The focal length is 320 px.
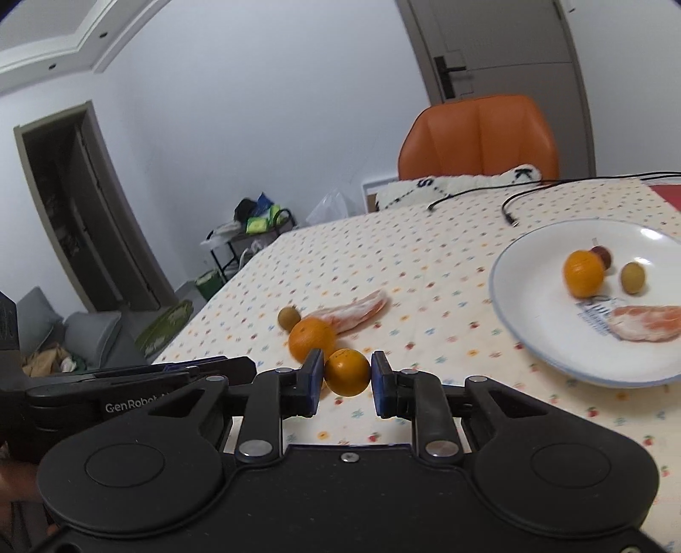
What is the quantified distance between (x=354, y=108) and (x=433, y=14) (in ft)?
2.282

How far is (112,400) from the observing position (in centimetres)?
9.5

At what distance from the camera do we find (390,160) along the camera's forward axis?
64.95 inches

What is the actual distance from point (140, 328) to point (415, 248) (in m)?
2.822

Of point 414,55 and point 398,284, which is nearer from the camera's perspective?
point 398,284

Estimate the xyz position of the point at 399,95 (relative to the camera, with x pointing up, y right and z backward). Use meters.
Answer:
(0.963, 0.253, -1.441)

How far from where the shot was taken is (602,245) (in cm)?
22.9

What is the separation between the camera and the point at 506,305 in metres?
0.205

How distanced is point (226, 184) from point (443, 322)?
2.094 meters

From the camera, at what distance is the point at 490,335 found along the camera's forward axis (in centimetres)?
22.7

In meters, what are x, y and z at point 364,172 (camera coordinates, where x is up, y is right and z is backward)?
(0.615, 0.078, -1.729)

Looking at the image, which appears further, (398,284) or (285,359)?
(398,284)

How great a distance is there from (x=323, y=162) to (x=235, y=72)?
82.7cm

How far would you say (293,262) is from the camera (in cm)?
48.5

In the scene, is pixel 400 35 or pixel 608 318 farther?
pixel 400 35

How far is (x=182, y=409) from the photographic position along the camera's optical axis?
76 mm

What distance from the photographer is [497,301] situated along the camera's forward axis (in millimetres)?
201
